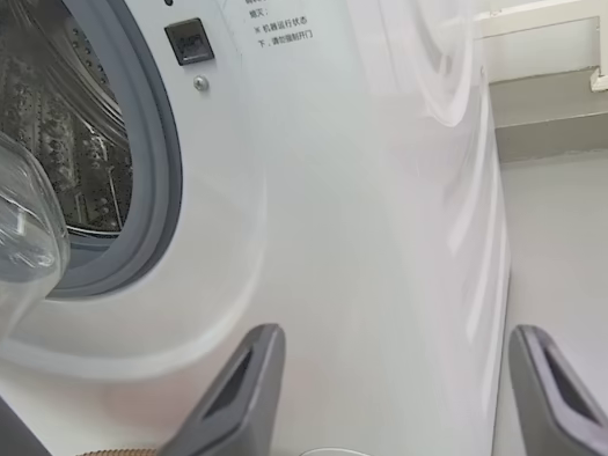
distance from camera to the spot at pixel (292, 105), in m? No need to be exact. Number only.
0.31

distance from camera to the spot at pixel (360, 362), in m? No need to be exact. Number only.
0.40

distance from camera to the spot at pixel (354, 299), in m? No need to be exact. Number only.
0.37

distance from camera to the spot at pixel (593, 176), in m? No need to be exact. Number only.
0.97

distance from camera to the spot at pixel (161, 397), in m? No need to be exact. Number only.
0.51

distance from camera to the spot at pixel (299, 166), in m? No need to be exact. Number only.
0.33

